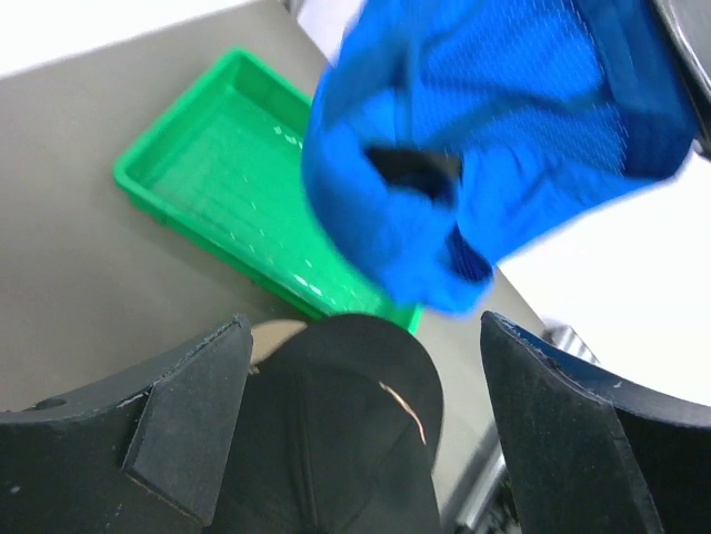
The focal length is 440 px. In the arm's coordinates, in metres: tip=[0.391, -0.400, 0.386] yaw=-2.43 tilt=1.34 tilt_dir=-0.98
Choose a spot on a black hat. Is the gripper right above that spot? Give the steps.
Black hat: pixel (331, 458)
Spot straight below the gripper: (262, 382)
Offset right in the image: about 0.031 m
Offset up in the image: about -0.041 m
Image right, in the arm's axes = (cos(yaw), sin(yaw)) = (cos(-2.43), sin(-2.43)) = (-0.757, -0.653)
Image up, in the arm's axes = (-sin(yaw), cos(yaw)) = (0.653, -0.757)
Move = offset right * image right + offset up * image up = 0.031 * (-0.757, -0.653) + (-0.041) * (0.653, -0.757) = (-0.050, 0.011) m
New position = tip + move = (0.391, -0.400) + (-0.050, 0.011) = (0.341, -0.389) m
Distance to move = sqrt((-0.050)^2 + 0.011^2) = 0.051 m
Lined up (within 0.02 m)? 0.051 >= 0.02, so no
